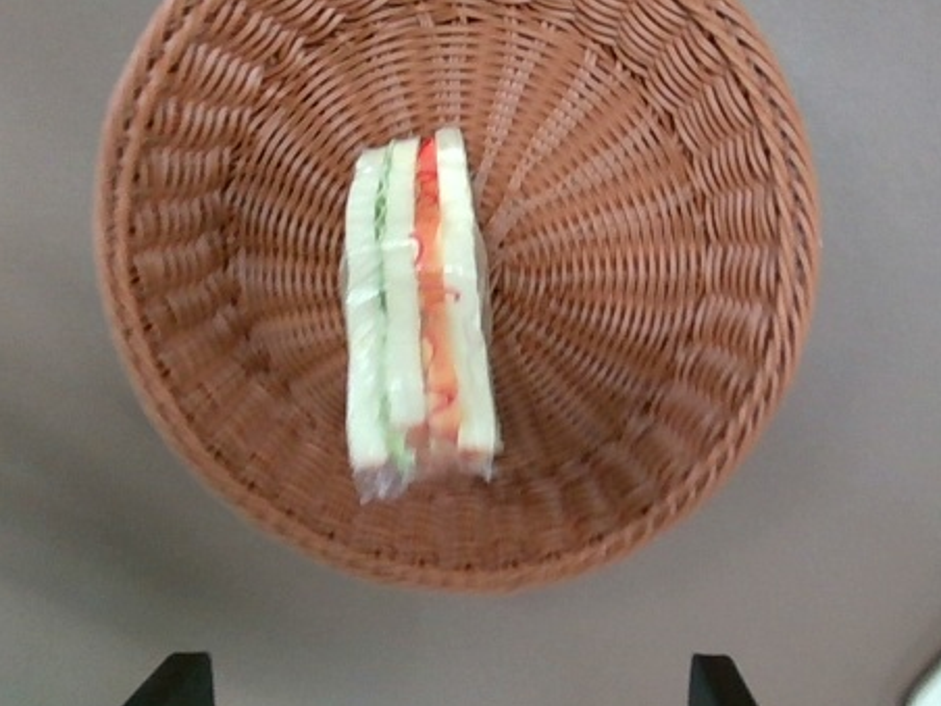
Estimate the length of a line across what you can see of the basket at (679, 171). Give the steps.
Real size ≈ 28.9 cm
Opposite edges: (96, 243), (817, 243)
Size in pixels = 817 - 96 = 721 px
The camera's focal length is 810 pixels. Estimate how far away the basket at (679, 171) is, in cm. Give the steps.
Depth = focal length · real size / size in pixels = 810 · 28.9 / 721 = 32.5 cm
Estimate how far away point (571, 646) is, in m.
0.446
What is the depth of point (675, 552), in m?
0.423
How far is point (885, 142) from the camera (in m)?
0.350
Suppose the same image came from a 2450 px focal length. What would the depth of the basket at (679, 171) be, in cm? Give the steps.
Depth = focal length · real size / size in pixels = 2450 · 28.9 / 721 = 98.2 cm
